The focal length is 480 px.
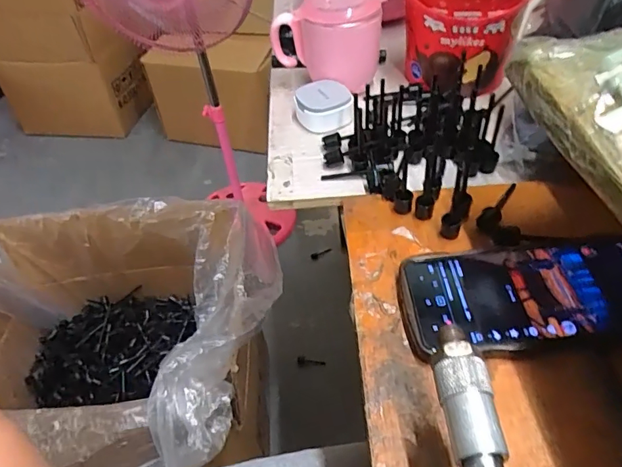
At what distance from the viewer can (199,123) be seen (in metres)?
1.667

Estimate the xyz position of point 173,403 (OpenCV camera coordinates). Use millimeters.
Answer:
(-147, 181, 520)

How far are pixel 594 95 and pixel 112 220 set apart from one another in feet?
2.471

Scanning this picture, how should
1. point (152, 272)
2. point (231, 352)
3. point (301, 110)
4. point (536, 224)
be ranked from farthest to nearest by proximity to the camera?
point (152, 272), point (231, 352), point (301, 110), point (536, 224)

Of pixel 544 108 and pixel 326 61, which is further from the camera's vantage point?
pixel 326 61

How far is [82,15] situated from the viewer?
4.990ft

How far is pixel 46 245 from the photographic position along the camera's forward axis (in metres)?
0.854

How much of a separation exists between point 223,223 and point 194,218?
0.162 feet

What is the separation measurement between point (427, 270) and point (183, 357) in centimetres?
31.3

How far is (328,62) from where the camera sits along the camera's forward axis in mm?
493

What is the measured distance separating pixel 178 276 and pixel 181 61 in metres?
0.826

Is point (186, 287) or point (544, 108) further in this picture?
point (186, 287)

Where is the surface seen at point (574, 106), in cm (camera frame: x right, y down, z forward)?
(13.1, -6.3, 23.5)

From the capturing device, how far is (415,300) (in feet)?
1.024

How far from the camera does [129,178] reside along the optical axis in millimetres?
1824

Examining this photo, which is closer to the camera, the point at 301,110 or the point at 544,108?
the point at 544,108

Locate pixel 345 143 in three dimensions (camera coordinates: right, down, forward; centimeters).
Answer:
(3.2, -8.4, 44.7)

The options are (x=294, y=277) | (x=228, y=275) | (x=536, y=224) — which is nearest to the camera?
(x=536, y=224)

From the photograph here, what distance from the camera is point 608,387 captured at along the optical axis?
26.8 centimetres

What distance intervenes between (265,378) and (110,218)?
0.418 metres

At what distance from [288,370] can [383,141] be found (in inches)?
30.80

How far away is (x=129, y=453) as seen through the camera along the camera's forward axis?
0.556 m

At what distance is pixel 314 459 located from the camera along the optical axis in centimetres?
44.9
